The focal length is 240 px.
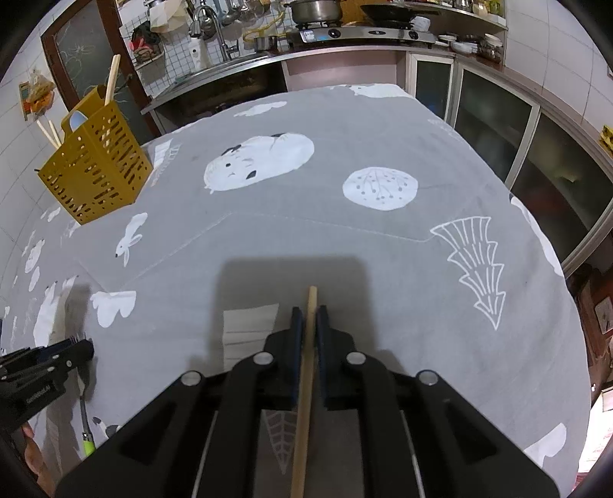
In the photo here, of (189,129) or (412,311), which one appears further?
(189,129)

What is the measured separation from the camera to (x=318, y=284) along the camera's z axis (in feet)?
0.451

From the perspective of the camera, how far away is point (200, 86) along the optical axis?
0.741 meters

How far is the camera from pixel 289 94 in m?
0.316

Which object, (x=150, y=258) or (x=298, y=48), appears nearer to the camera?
(x=150, y=258)

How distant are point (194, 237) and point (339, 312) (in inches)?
5.07

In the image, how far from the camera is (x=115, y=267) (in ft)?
0.581

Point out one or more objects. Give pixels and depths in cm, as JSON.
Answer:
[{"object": "wooden chopstick", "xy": [306, 383], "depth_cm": 10.3}, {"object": "grey cloth", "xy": [345, 238], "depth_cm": 15.2}]

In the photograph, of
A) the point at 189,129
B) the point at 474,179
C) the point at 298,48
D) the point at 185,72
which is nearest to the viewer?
the point at 474,179

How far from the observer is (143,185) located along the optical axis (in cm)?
25.3

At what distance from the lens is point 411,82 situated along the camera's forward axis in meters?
0.851

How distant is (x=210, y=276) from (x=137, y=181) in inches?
8.47

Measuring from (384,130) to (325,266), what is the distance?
0.179 m

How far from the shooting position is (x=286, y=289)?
5.48 inches

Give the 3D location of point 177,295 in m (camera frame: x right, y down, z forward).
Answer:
(-0.092, 0.031, 0.149)

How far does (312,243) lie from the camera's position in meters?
0.154

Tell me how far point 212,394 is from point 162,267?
5.39 inches

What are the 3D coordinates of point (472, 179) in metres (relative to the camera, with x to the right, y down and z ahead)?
(0.145, -0.063, 0.163)
